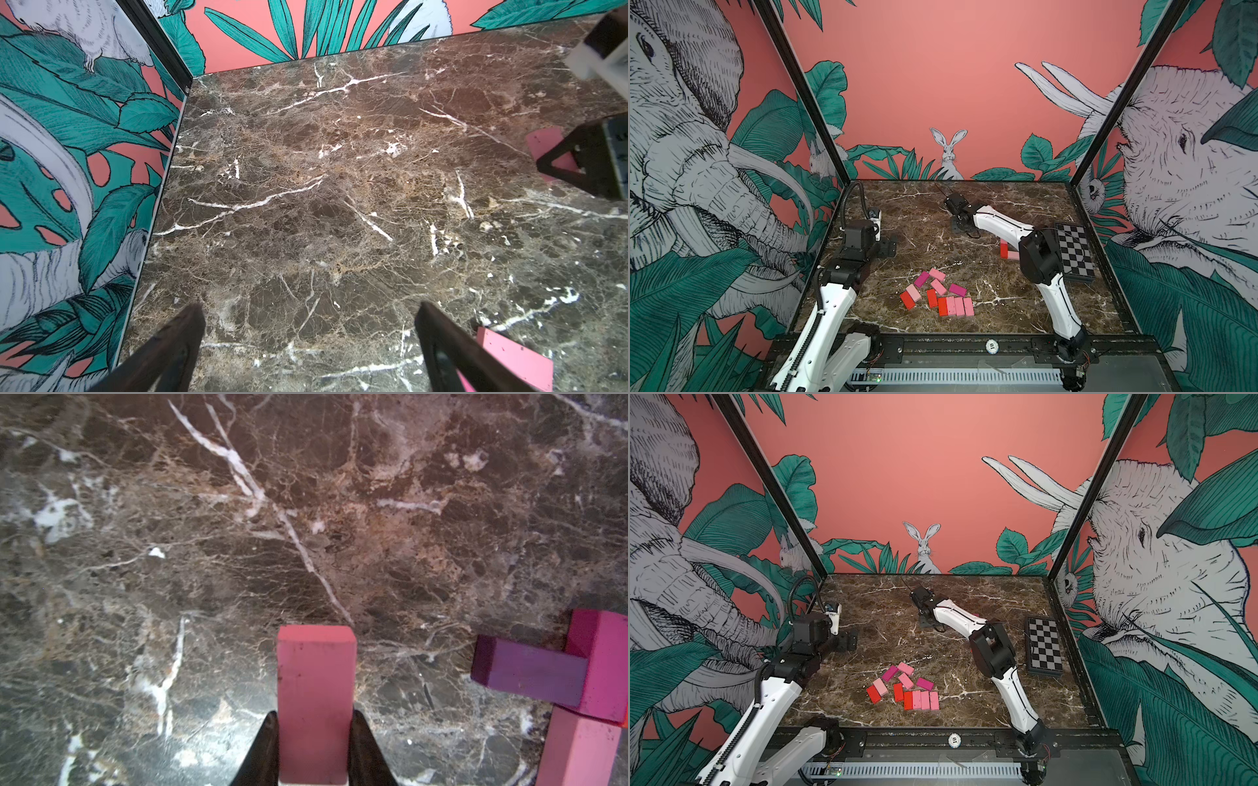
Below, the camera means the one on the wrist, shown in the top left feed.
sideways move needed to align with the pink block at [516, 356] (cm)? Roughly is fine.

Just about 21 cm right.

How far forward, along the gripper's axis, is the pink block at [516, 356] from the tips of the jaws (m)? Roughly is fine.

Something like 0.07 m.

